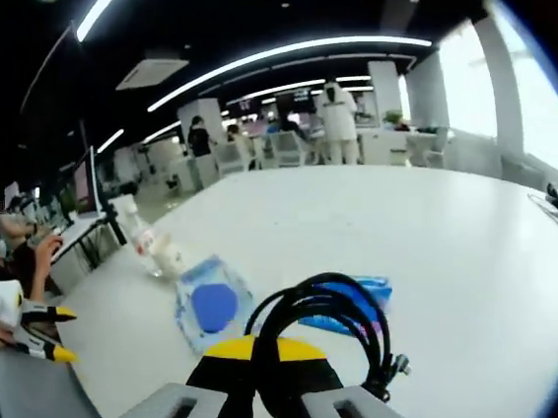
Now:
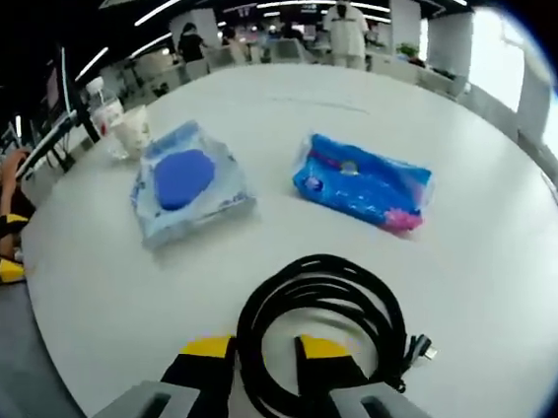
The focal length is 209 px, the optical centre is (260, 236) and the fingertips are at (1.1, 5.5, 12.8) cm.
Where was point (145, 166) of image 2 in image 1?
[182, 290]
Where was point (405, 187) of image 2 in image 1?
[375, 303]
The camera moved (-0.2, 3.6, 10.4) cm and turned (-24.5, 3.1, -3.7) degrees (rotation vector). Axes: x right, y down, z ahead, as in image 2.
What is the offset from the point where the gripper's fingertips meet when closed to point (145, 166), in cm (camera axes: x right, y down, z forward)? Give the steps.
Match in image 1: (182, 290)
Lens distortion: too large to triangulate
Depth by eye ≈ 25.5 cm
Right of the camera ≈ -16.5 cm
Down from the camera ≈ -10.1 cm
Offset = (right, down, depth) − fingertips = (-16.5, -10.1, 25.5) − (1.1, 5.5, 12.8) = (-17.6, -15.6, 12.7) cm
If I closed now, would that point be between the fingertips? no
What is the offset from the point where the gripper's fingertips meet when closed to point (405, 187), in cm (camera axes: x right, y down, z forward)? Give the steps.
Match in image 1: (375, 303)
Lens distortion: too large to triangulate
Depth by eye ≈ 16.0 cm
Right of the camera ≈ 13.8 cm
Down from the camera ≈ -4.7 cm
Offset = (right, down, depth) − fingertips = (13.8, -4.7, 16.0) − (1.1, 5.5, 12.8) = (12.7, -10.2, 3.2) cm
If I closed now, would that point be between the fingertips? no
